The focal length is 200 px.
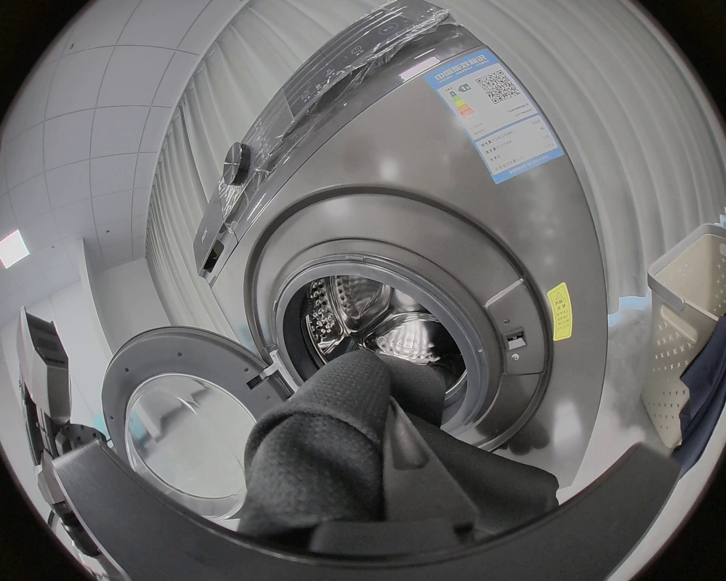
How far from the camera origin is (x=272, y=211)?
0.216 meters

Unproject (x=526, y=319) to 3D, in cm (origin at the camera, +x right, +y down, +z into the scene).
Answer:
(14.8, 2.7, 14.6)

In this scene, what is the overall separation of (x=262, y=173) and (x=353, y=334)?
20.95 inches

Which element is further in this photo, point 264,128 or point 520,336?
point 264,128

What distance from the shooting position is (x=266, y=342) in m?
0.354

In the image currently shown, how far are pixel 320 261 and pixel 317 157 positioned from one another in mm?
112

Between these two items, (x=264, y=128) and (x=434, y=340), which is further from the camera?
(x=434, y=340)

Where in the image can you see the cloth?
(341,446)

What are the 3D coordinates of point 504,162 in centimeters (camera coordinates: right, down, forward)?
(10.5, -9.5, 11.1)

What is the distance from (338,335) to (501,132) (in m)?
0.632

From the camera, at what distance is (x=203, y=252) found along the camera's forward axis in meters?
0.319

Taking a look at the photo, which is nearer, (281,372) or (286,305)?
(286,305)

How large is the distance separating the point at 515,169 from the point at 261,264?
0.319m

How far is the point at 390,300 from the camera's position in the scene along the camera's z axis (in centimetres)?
51.8

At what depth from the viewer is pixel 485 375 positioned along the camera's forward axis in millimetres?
179

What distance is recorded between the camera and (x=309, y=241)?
0.224m

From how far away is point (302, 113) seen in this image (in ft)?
0.487

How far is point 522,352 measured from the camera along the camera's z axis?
156 millimetres
